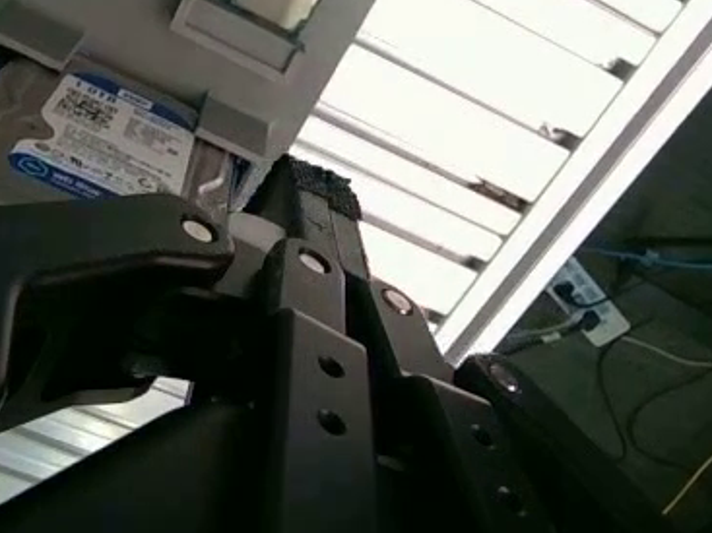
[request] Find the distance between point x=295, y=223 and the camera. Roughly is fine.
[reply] 14cm
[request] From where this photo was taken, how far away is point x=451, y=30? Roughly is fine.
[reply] 35cm
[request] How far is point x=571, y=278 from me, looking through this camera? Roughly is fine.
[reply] 143cm
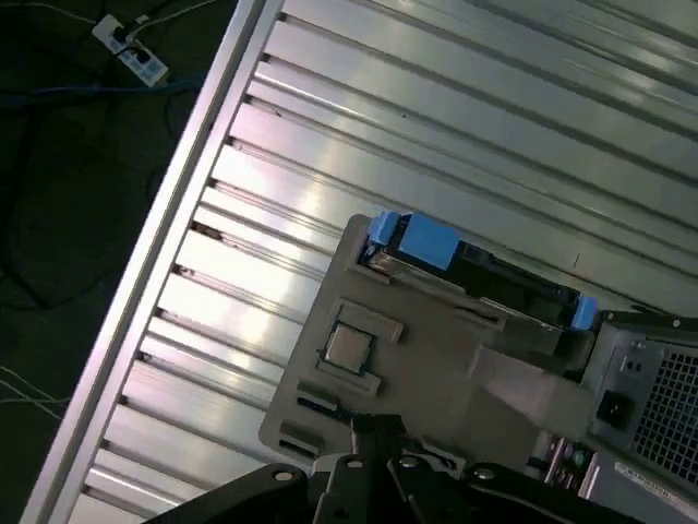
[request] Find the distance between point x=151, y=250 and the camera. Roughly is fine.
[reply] 37cm
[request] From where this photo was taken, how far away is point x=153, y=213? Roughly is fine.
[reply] 37cm
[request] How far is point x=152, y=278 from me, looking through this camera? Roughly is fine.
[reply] 37cm
